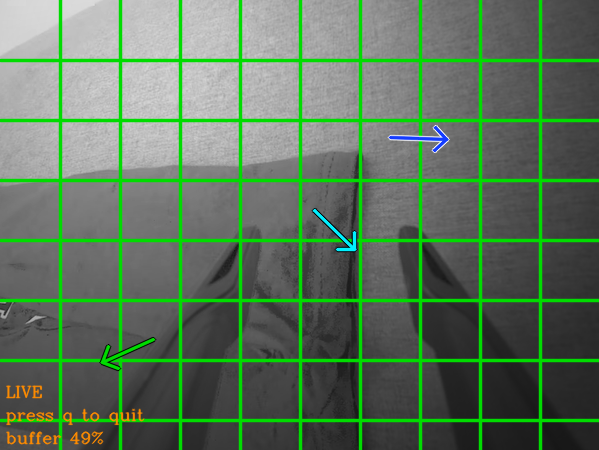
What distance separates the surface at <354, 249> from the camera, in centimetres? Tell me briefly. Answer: The surface at <354, 249> lies at roughly 16.5 cm from the camera.
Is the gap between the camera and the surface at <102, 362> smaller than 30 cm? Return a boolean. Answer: true
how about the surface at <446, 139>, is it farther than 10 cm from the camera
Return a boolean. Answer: true
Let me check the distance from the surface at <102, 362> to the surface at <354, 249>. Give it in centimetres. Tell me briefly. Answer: The estimated distance from the surface at <354, 249> to the surface at <102, 362> is 15.7 cm.
